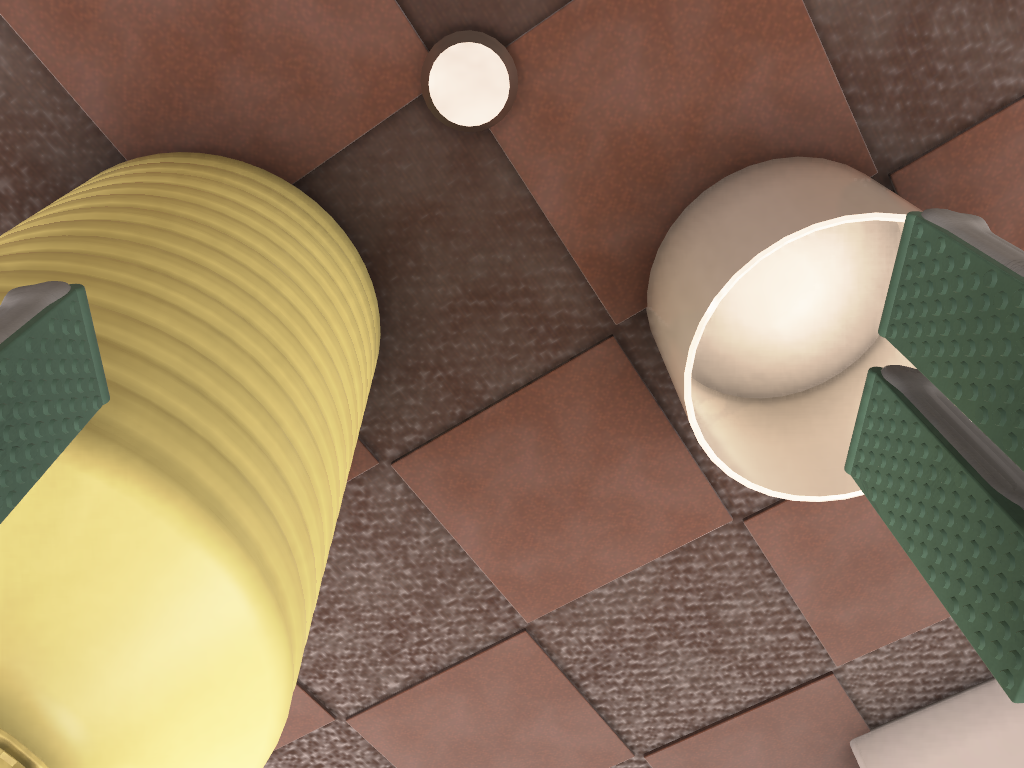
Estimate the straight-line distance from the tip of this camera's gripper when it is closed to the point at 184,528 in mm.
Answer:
92

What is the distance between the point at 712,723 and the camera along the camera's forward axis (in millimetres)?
594

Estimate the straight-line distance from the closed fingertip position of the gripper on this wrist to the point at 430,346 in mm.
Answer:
278

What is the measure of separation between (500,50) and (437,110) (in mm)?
38

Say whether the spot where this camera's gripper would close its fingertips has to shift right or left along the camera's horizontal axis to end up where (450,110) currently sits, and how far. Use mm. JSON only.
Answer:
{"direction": "left", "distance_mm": 23}

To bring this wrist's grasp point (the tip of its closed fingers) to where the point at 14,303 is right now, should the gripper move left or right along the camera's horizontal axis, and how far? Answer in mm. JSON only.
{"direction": "left", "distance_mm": 88}

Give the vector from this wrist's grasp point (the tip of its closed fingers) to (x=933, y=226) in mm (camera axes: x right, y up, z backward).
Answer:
(82, 22, 19)

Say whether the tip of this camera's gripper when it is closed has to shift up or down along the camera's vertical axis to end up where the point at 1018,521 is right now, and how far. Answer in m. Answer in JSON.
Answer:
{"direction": "down", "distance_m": 0.029}

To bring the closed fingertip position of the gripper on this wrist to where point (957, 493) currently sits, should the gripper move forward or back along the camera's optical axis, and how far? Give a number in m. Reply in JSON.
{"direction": "back", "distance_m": 0.027}

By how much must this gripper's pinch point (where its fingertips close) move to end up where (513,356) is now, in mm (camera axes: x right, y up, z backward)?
(5, 8, -280)

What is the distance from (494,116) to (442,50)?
3.6 centimetres

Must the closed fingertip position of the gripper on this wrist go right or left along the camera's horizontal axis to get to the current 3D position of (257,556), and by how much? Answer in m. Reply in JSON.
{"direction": "left", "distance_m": 0.064}

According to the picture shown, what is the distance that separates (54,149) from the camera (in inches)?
15.64

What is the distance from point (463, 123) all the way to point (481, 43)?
1.38 inches

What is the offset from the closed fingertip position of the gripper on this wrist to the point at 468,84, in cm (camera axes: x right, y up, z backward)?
(-1.5, 12.6, -20.2)

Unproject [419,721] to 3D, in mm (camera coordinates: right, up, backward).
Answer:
(-63, -231, -580)

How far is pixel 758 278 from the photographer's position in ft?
1.429

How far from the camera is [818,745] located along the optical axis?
603 millimetres

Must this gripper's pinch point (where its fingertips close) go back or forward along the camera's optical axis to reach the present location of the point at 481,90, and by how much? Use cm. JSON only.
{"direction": "forward", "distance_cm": 20.3}

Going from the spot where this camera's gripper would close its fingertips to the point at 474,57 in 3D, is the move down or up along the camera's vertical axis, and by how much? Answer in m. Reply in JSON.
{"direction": "up", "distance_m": 0.136}
